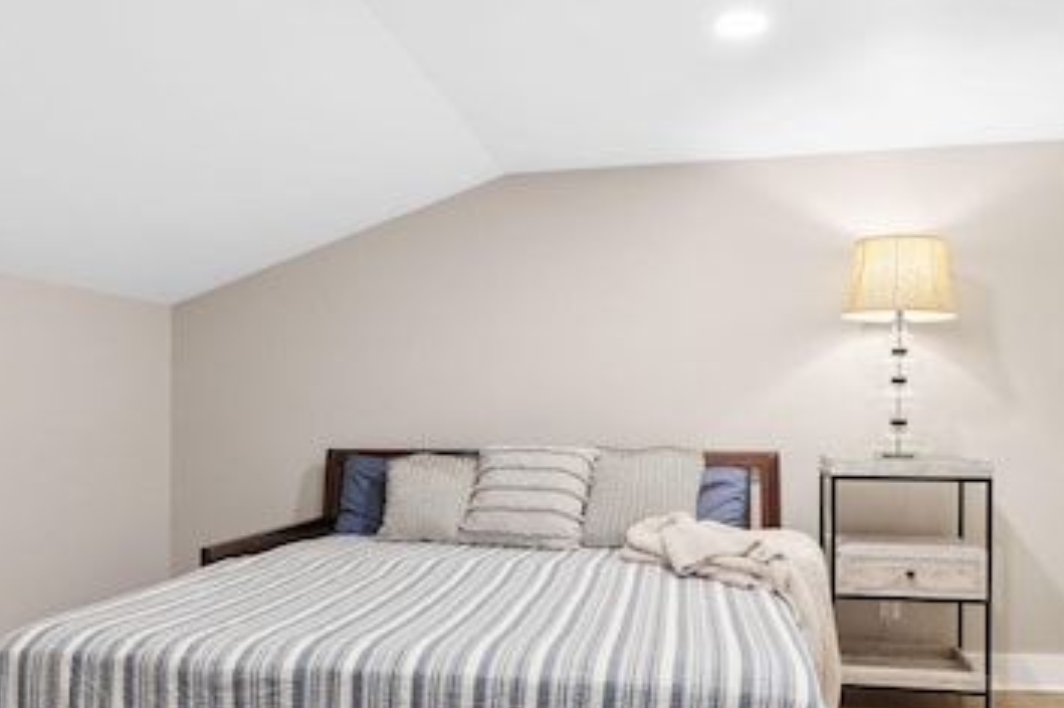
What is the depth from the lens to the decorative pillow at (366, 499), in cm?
384.0
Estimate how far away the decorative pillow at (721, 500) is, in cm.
354.8
